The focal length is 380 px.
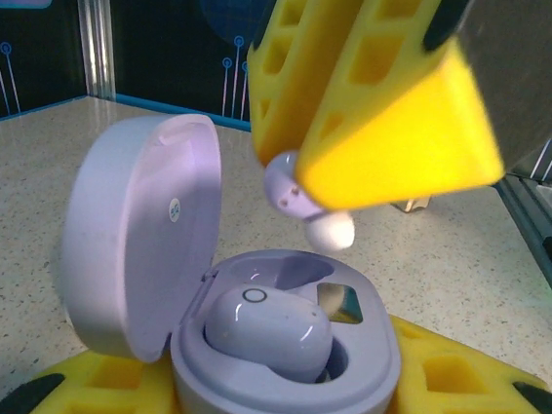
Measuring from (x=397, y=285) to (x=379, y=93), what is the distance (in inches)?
11.51

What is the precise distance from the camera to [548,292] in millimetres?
347

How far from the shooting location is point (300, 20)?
90 millimetres

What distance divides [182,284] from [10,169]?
44.4 cm

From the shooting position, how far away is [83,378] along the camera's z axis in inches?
2.42

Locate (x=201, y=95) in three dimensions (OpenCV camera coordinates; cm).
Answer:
(-13.9, -20.7, 70.5)

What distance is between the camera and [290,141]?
0.310 ft

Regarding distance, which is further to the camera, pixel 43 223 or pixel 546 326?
pixel 43 223

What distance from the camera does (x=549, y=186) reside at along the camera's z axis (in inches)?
23.04

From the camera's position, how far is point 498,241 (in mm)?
420

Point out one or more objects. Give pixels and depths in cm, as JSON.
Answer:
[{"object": "glossy lilac earbud", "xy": [305, 201], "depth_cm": 8.4}]

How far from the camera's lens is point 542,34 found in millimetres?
66

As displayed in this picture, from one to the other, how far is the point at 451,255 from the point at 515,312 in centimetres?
7.9

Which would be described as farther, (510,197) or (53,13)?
(53,13)

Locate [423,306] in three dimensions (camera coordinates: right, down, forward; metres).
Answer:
(0.122, 0.082, 0.311)

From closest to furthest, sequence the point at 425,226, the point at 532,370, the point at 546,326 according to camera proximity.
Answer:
the point at 532,370
the point at 546,326
the point at 425,226

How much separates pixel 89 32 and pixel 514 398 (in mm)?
797

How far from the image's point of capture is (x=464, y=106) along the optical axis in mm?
62
